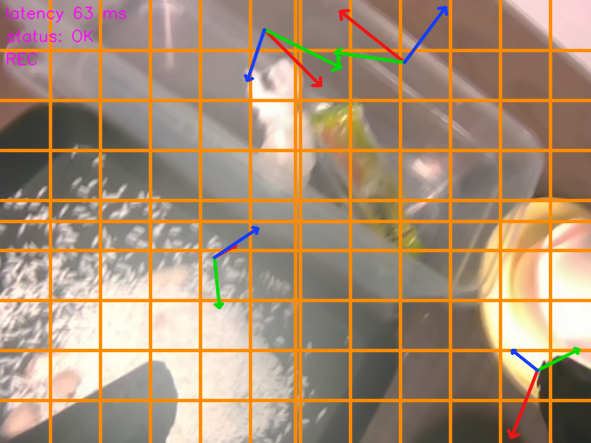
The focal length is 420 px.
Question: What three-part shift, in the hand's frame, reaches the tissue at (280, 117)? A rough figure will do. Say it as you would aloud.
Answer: left five centimetres, then up two centimetres, then forward twenty-three centimetres

